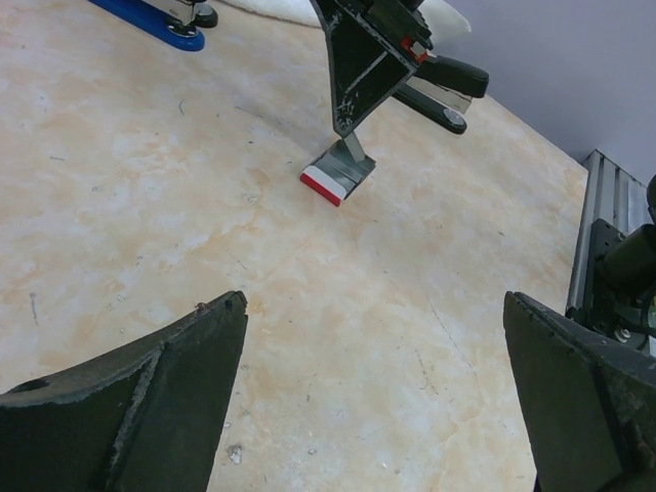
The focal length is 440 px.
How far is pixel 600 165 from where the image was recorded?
0.637 metres

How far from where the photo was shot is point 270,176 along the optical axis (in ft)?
1.144

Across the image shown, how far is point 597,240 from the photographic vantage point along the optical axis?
47.0cm

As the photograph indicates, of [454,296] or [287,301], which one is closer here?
[287,301]

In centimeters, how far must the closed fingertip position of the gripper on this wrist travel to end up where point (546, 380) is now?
6.0

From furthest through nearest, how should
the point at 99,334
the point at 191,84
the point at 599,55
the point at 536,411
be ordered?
the point at 599,55 → the point at 191,84 → the point at 99,334 → the point at 536,411

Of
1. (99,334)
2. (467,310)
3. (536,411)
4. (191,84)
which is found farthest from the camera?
(191,84)

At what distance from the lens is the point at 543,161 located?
0.567 metres

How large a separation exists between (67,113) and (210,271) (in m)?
0.149

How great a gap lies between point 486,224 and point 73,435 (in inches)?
16.02

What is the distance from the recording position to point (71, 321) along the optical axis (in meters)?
0.232

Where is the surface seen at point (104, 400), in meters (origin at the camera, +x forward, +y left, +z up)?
(0.075, 0.036, -0.025)

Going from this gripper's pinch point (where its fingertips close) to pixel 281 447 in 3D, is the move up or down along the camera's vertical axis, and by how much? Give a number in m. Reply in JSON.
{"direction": "down", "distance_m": 0.084}

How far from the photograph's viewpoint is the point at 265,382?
0.248 metres

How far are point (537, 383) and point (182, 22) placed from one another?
408 mm

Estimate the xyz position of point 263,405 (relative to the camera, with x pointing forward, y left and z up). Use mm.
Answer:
(240, 33, -85)

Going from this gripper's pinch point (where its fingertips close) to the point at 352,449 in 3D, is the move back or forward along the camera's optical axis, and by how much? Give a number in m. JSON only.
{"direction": "forward", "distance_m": 0.093}

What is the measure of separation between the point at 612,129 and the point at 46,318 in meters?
0.740

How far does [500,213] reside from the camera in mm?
446

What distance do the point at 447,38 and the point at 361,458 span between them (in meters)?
0.620

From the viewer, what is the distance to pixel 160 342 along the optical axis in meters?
0.101

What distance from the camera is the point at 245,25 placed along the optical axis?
0.475m

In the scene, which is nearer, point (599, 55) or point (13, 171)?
point (13, 171)

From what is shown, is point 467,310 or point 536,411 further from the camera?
point 467,310

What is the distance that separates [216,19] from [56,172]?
25.3 cm

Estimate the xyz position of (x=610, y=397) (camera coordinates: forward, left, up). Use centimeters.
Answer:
(7.7, -5.3, -2.8)

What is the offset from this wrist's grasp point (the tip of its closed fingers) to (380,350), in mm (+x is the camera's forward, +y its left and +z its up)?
(139, -20, -49)
